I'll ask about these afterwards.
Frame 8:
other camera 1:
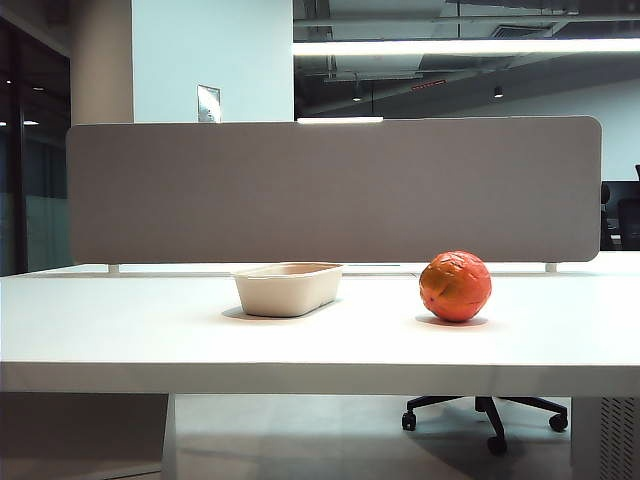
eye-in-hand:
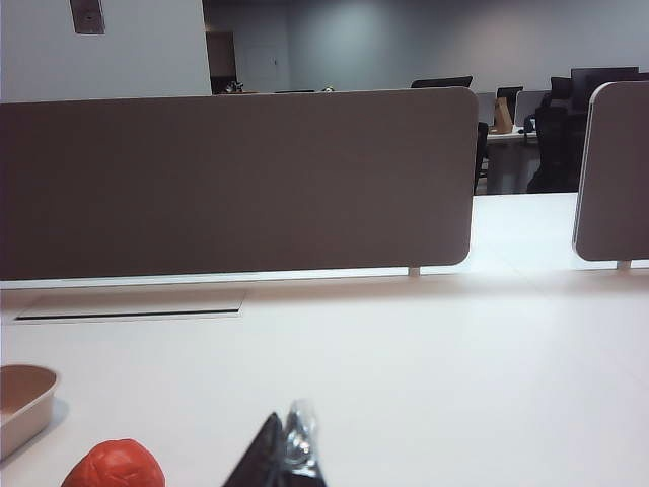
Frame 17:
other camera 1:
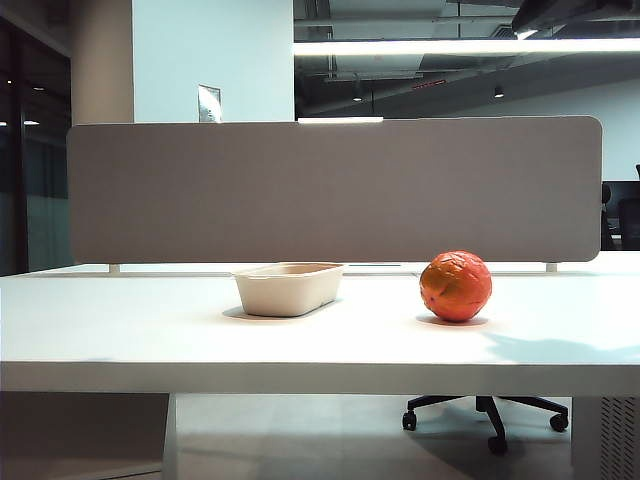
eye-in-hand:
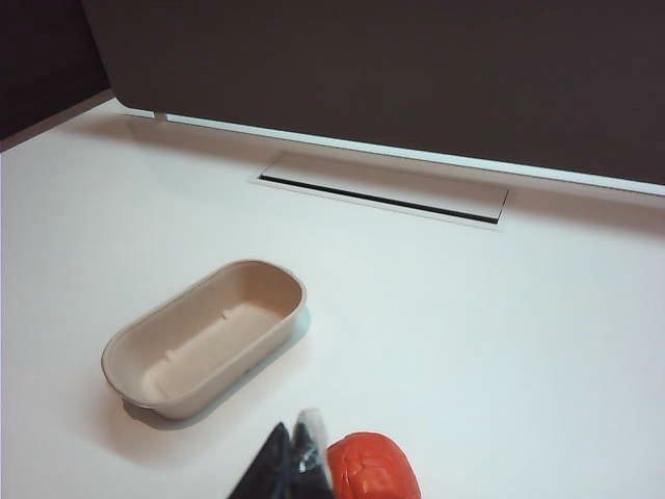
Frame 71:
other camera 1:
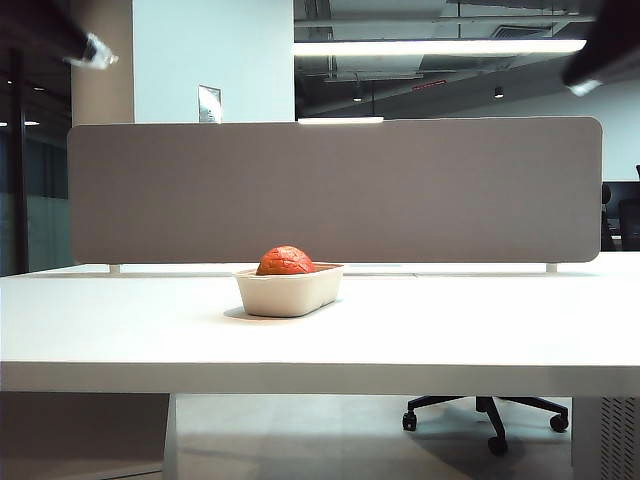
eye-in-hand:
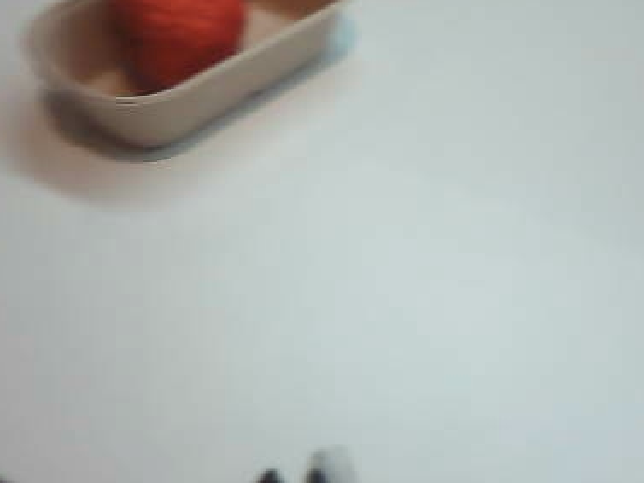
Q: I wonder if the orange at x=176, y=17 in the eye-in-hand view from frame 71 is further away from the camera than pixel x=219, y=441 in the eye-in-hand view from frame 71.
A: yes
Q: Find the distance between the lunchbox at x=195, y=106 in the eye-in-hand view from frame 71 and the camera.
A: 0.41 m
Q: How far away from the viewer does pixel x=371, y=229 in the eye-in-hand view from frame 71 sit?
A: 0.39 m
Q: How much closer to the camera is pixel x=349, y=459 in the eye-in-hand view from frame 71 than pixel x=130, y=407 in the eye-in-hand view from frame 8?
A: 0.22 m
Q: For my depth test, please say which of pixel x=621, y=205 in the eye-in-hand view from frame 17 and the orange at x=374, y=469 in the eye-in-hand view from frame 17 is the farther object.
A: pixel x=621, y=205 in the eye-in-hand view from frame 17
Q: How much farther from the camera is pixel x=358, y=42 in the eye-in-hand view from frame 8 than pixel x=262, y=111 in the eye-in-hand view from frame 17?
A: 3.46 m
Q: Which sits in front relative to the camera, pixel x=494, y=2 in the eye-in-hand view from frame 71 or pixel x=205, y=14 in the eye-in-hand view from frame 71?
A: pixel x=205, y=14 in the eye-in-hand view from frame 71
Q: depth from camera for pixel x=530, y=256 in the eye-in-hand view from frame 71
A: 0.38 m
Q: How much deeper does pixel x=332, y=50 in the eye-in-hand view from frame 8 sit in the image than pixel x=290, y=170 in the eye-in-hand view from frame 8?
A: 3.51 m
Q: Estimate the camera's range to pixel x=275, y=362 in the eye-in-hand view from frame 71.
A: 0.35 m
